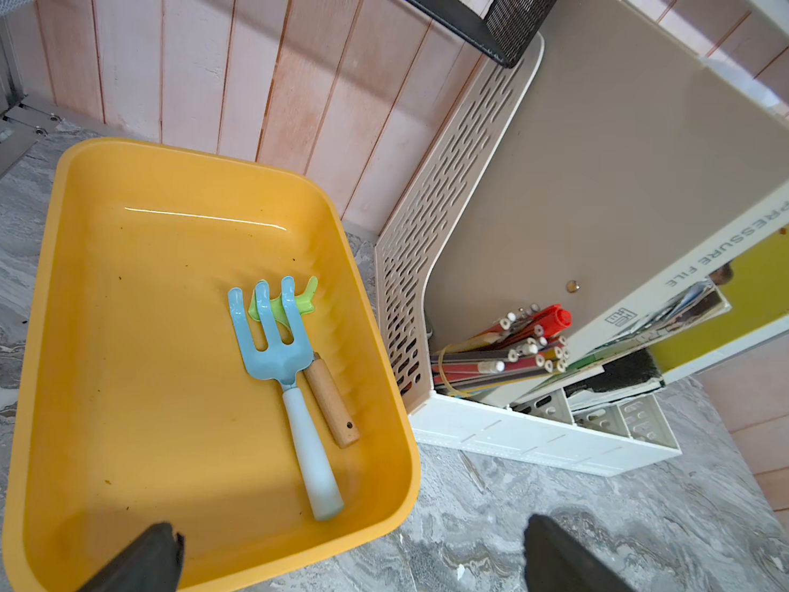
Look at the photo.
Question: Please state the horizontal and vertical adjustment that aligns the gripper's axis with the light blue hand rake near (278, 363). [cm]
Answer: The alignment correction needed for the light blue hand rake near (278, 363) in the end effector's frame is 6.6 cm to the left and 8.9 cm down.

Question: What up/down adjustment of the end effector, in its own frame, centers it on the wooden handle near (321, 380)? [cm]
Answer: In the gripper's own frame, the vertical correction needed to align with the wooden handle near (321, 380) is 10.4 cm down.

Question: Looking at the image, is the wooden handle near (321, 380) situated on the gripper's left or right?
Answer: The answer is left.

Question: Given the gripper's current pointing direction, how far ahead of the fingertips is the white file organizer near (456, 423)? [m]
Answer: 0.194 m more.

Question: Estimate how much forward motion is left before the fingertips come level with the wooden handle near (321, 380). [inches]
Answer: Close to 8.5 in.

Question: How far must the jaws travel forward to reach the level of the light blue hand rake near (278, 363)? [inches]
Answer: Roughly 8.8 in.

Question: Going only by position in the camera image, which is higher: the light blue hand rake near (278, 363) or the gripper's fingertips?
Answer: In the camera image, the light blue hand rake near (278, 363) appears higher than the gripper's fingertips.

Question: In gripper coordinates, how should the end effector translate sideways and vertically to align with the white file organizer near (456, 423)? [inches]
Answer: The gripper should go 3.8 in to the right and 5.2 in down.

